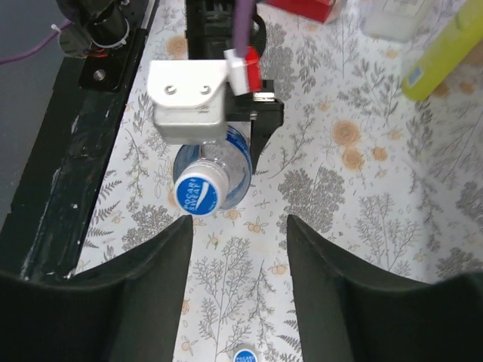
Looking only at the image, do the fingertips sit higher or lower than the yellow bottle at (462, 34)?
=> Lower.
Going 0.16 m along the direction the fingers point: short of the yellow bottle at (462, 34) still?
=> Yes.
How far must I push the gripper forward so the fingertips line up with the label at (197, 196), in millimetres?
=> 25 mm.
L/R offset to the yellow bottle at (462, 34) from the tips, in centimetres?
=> Right: 24.1 cm.
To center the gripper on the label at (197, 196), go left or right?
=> Left.
